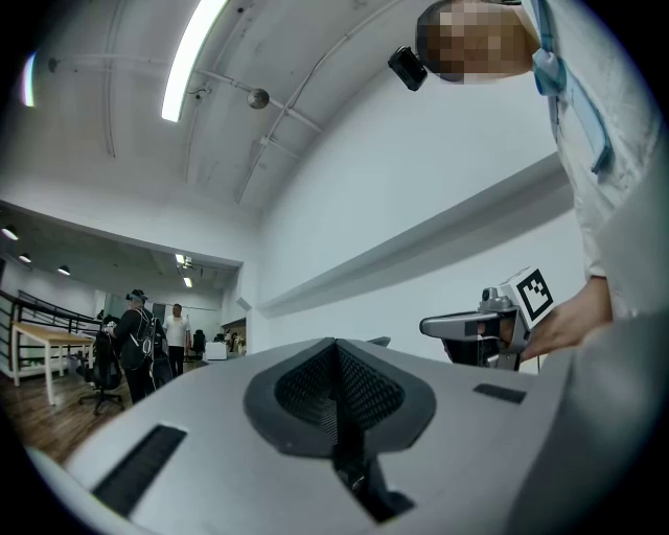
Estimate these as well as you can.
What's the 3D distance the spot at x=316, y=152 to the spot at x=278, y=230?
Somewhere around 0.93 m.
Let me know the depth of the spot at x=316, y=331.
1.12 m or so.
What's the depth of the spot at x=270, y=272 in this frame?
Roughly 1.62 m from the viewpoint.
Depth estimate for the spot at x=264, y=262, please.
1.82 m, roughly.
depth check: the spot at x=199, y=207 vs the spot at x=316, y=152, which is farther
I'd go with the spot at x=199, y=207.
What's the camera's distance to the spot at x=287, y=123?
It's roughly 1.34 m from the lens.
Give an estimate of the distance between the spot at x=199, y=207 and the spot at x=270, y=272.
I get 1.66 m.
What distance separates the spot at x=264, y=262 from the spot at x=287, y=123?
1.62 m or so.
